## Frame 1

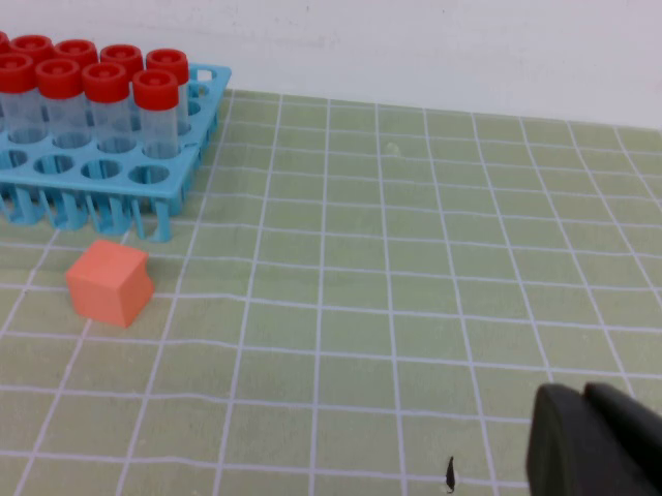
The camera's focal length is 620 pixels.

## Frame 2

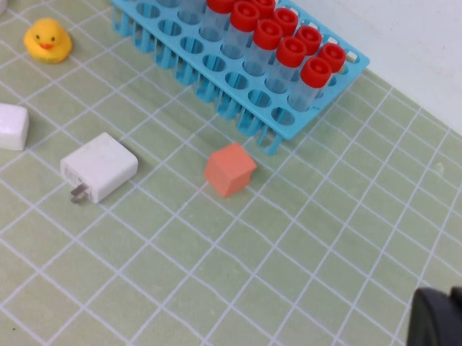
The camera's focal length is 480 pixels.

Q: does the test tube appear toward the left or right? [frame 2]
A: right
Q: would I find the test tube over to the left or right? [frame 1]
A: left
